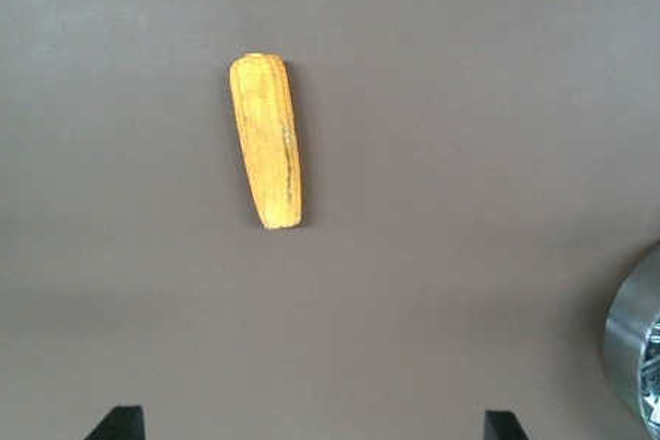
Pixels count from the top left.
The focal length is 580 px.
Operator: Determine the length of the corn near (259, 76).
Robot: 151 mm.
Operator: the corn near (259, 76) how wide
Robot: 48 mm.
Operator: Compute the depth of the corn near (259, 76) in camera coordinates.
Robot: 486 mm.
